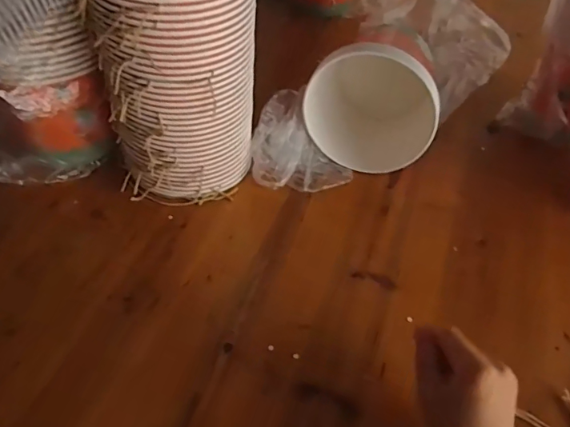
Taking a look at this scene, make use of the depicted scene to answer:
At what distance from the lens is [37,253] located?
1.726 feet

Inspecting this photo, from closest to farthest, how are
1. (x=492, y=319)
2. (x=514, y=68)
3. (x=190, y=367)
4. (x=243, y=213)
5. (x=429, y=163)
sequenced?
(x=190, y=367)
(x=492, y=319)
(x=243, y=213)
(x=429, y=163)
(x=514, y=68)

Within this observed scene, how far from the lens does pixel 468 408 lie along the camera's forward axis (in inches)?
13.94

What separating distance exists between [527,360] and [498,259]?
12.2cm

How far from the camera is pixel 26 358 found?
17.70 inches

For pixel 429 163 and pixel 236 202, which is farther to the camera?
pixel 429 163

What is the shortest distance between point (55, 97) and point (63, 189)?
121 millimetres

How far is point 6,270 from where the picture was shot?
505 millimetres

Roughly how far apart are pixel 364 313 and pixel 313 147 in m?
0.240

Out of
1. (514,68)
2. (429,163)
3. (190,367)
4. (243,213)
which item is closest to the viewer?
(190,367)

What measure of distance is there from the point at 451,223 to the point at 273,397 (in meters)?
0.314

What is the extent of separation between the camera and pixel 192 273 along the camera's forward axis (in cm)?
52.3

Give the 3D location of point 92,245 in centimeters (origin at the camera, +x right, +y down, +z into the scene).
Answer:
(-22.0, 3.7, 54.1)

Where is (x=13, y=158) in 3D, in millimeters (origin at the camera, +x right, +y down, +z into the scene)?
(-318, -64, 554)

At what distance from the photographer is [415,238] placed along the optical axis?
0.573 m

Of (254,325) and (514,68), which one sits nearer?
(254,325)

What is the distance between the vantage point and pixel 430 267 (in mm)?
549

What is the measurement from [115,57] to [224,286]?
0.851ft

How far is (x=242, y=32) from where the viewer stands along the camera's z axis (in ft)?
1.660

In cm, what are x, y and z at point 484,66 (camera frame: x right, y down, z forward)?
(32.3, -23.7, 76.6)

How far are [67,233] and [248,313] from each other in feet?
0.771

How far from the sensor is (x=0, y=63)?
455 mm

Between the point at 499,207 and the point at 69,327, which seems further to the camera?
the point at 499,207
